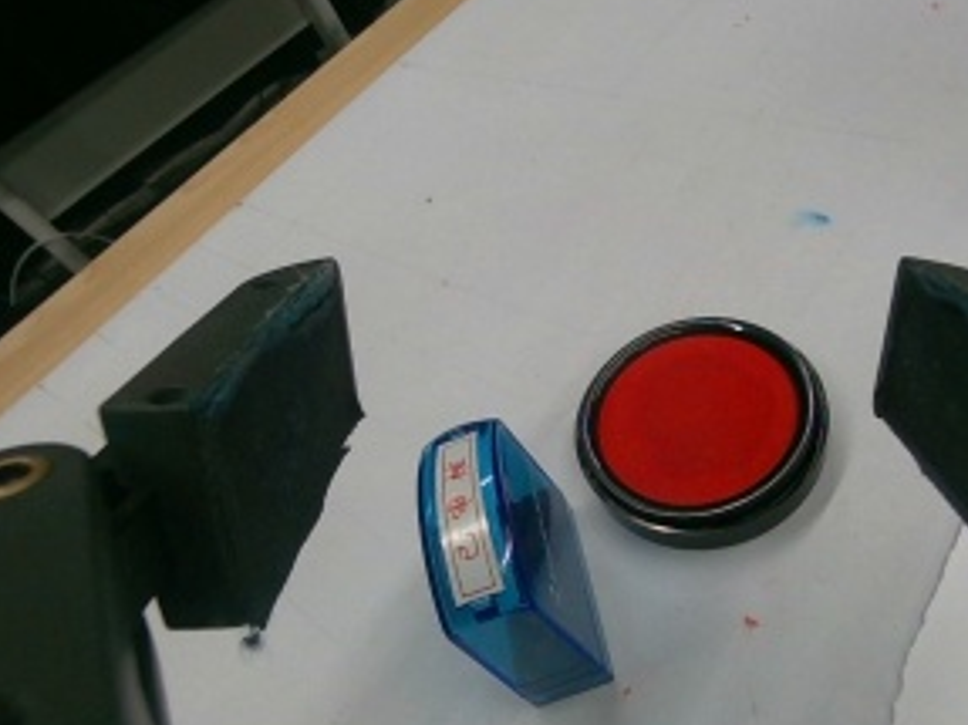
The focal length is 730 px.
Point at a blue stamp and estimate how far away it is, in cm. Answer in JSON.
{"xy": [514, 561], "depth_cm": 14.3}
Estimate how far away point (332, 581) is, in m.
0.217
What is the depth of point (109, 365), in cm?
31.3
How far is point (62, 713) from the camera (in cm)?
4.5
